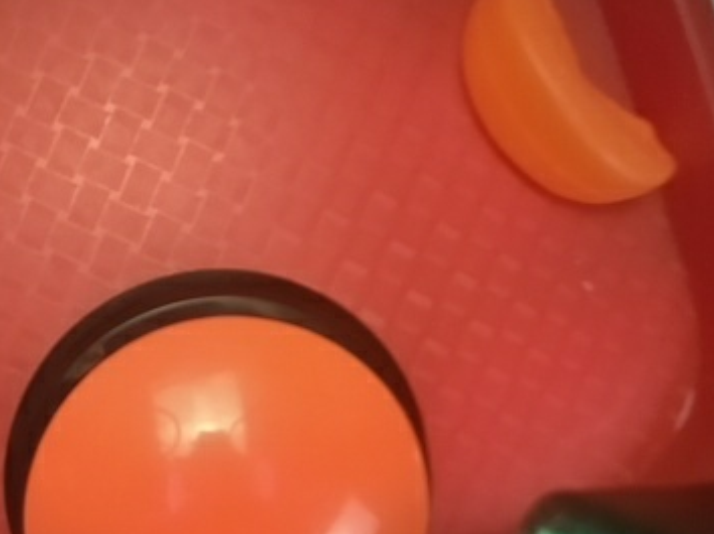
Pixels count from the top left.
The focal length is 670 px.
Operator: the camera and the spot at pixel [563, 345] less than 340 mm apart? Yes or no?
Robot: Yes
Operator: Give me the depth of the spot at pixel [610, 200]. In millimeters, please.
Robot: 150
Operator: I want to know how far the orange button at [224, 506] is from the camera. In millimeters, please.
Robot: 102
